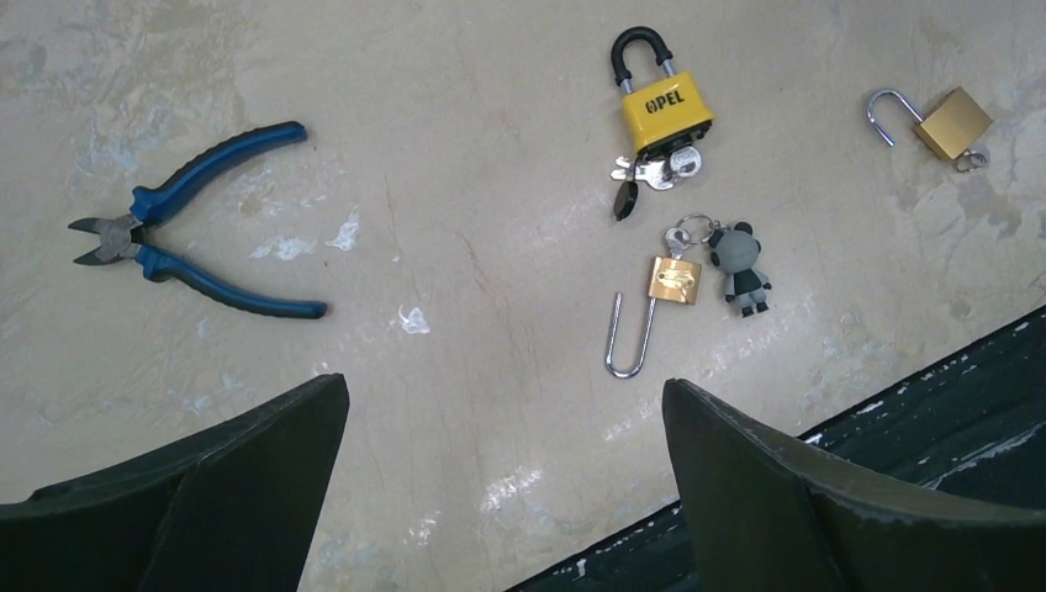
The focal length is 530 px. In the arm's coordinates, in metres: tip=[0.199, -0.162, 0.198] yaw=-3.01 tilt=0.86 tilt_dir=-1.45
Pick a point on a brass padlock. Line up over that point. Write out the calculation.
Brass padlock: pixel (956, 123)
Going straight down, the gripper lands at: (511, 345)
Gap right in the picture ~ 0.279 m
Gap up in the picture ~ 0.143 m
Picture right, in the arm's axes = (cos(yaw), sin(yaw)) = (cos(-3.01), sin(-3.01)) = (-0.991, -0.131)
Picture up, in the arm's axes = (-sin(yaw), cos(yaw)) = (0.131, -0.991)
Move = gap right * picture right + gap up * picture up = 0.279 * (-0.991, -0.131) + 0.143 * (0.131, -0.991) = (-0.258, -0.178) m
Goal = tip + move = (0.199, -0.162) + (-0.258, -0.178) = (-0.059, -0.340) m
Length of the move = sqrt((-0.258)**2 + (-0.178)**2) = 0.313 m
Lined up already (within 0.02 m)? 0.313 >= 0.02, so no
